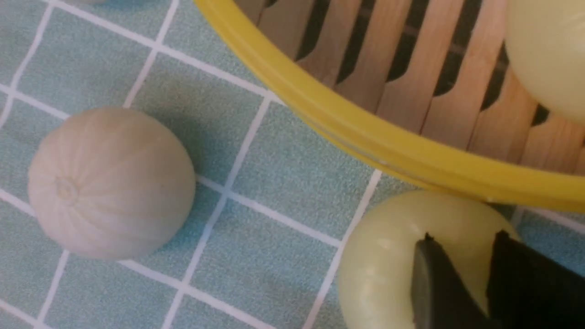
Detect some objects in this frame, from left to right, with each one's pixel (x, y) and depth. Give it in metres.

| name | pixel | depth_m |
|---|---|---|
| pale yellow round object | [107, 183] | 0.122 |
| pale yellow round object | [375, 272] | 0.118 |
| yellow bamboo steamer basket | [426, 93] | 0.119 |
| pale yellow round object | [545, 40] | 0.096 |

